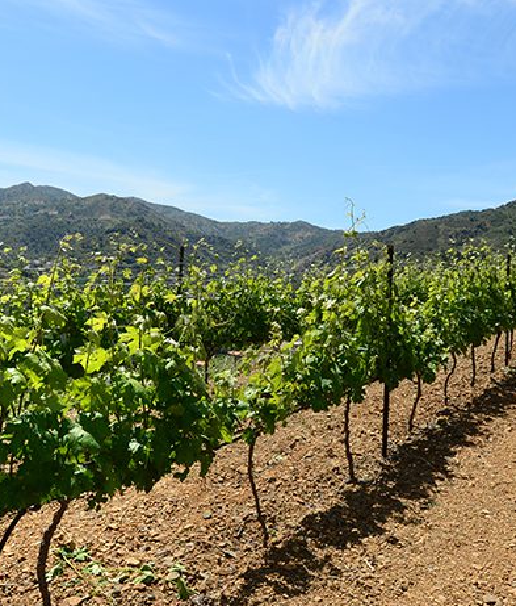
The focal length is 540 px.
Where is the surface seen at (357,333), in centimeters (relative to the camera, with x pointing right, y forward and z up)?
(132, 703, -40)

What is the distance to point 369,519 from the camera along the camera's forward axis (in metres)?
5.98

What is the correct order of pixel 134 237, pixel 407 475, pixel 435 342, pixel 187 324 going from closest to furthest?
pixel 187 324 → pixel 407 475 → pixel 435 342 → pixel 134 237

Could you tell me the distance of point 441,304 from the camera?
10223 mm

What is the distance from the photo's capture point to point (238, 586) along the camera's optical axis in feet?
16.1

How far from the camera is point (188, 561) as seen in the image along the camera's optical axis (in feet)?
17.3

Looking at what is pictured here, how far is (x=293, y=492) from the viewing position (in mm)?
6657

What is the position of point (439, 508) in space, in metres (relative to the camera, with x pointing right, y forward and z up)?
(2.15, 6.21, -2.43)

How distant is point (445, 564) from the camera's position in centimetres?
505

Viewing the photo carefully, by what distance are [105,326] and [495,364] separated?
501 inches

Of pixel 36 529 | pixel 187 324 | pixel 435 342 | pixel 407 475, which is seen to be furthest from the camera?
pixel 435 342

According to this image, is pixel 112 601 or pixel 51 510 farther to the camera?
pixel 51 510

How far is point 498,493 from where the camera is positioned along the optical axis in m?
6.49

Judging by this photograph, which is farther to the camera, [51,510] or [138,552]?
[51,510]

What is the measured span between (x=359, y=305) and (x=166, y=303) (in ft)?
16.6

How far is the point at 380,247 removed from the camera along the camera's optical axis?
7548 millimetres

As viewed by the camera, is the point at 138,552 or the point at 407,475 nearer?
the point at 138,552

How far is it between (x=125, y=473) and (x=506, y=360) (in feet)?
42.1

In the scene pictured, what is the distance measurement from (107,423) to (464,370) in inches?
454

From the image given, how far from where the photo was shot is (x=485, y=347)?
1744 centimetres

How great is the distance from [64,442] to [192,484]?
3.76m

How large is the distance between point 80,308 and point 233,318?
12.3 ft

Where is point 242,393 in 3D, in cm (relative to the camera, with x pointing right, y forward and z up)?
(-15, 544, -91)
